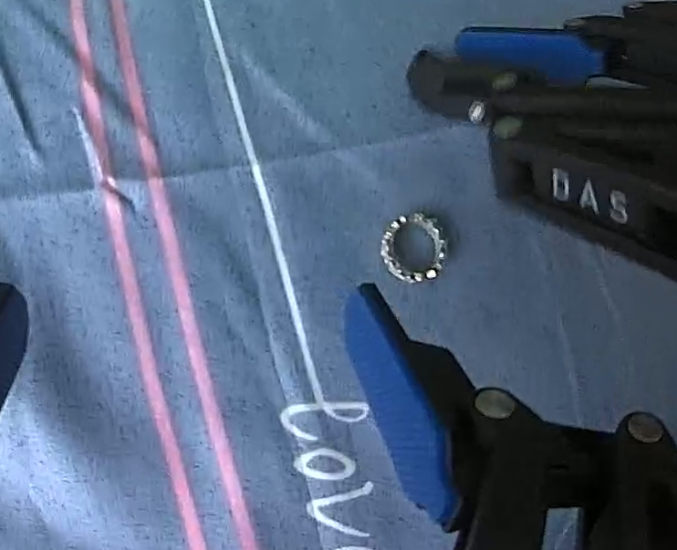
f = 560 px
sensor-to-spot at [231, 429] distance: 0.157 metres
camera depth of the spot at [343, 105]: 0.182 metres
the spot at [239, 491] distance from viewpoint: 0.155 metres
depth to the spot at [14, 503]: 0.134 metres
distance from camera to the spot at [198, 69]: 0.168 metres
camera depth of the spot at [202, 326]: 0.158 metres
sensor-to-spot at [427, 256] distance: 0.184 metres
